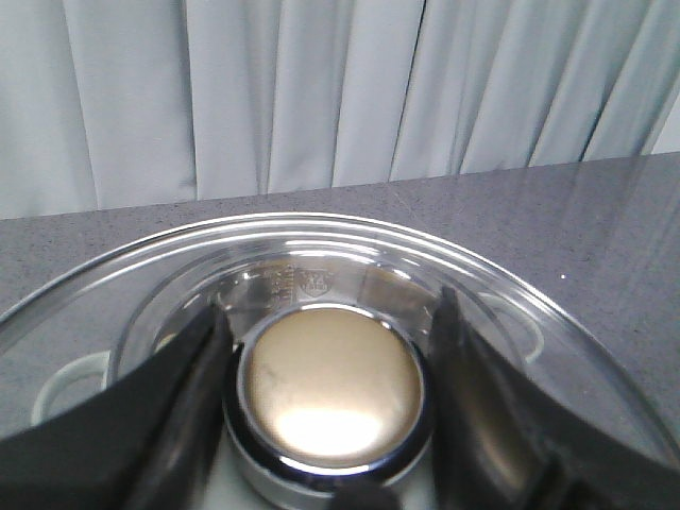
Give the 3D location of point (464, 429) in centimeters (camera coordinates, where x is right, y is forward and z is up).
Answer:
(2.2, 9.2, -3.5)

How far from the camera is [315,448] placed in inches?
3.64

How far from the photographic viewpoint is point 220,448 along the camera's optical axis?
0.104 meters

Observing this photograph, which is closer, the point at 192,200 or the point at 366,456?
the point at 366,456

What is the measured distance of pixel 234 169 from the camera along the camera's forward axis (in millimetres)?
675

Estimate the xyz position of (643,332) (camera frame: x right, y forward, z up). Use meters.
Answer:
(0.317, 0.552, -0.106)

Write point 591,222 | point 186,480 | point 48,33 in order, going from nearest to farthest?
1. point 186,480
2. point 48,33
3. point 591,222

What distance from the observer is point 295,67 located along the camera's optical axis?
0.630m

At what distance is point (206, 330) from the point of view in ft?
0.333

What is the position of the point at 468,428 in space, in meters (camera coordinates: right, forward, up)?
(0.022, 0.092, -0.034)

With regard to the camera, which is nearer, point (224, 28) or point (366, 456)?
point (366, 456)

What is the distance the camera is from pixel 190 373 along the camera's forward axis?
90 mm

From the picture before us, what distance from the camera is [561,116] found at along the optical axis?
0.844 m

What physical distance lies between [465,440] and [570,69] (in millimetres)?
820

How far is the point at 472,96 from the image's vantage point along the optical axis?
29.84 inches

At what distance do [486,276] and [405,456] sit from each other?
0.104m

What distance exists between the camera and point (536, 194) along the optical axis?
2.626ft

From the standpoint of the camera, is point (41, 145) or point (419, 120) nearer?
point (41, 145)

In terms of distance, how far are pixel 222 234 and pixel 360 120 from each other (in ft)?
1.766

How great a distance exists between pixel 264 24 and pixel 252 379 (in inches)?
21.89

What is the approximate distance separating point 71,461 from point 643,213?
0.871 meters

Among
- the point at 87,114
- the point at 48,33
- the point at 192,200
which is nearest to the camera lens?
the point at 48,33

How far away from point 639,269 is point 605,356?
1.868 feet
